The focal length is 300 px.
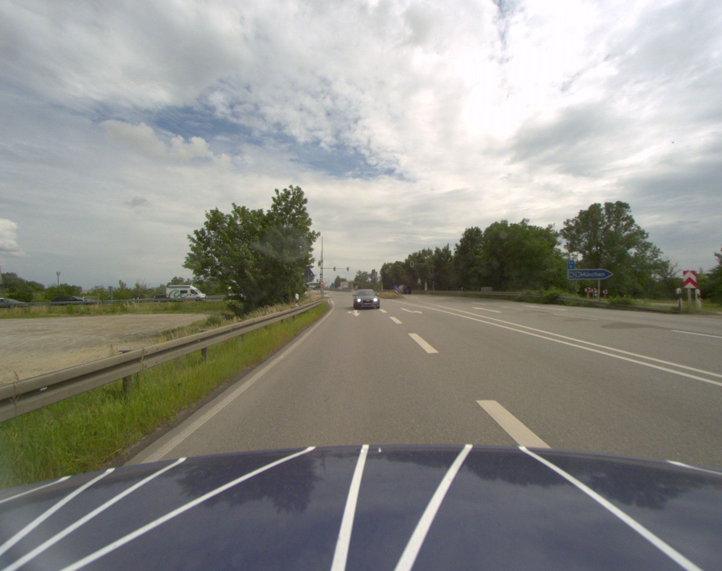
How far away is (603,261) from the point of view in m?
53.0

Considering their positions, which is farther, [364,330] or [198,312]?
[198,312]

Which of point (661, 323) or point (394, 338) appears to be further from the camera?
point (661, 323)

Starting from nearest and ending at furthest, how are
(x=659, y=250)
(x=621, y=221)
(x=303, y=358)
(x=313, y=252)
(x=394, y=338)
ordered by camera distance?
(x=303, y=358) < (x=394, y=338) < (x=313, y=252) < (x=621, y=221) < (x=659, y=250)

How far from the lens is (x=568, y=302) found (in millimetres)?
19896

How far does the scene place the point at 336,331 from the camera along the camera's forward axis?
38.9 feet

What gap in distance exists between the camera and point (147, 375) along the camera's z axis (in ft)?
13.9

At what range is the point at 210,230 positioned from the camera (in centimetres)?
2042

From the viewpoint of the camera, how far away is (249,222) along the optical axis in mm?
19999

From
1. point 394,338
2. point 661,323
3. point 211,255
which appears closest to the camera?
point 394,338

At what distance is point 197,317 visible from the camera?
33.5 metres

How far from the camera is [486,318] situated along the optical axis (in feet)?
47.7

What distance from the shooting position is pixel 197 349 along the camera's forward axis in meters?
5.59

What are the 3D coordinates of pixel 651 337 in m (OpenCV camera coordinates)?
(8.35, 1.50, 8.59)

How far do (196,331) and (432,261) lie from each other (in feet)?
159

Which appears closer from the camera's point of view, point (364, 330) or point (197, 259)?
point (364, 330)

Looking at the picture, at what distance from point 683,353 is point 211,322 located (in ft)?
92.2

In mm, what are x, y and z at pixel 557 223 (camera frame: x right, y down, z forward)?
(19093, -5987, 29384)

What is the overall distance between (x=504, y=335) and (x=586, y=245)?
5963cm

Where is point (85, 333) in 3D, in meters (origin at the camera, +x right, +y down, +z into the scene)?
(-20.03, 3.50, 22.45)

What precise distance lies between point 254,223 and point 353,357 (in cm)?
1510

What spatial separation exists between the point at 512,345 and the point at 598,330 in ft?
14.1

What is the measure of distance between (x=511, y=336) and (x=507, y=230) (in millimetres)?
24065
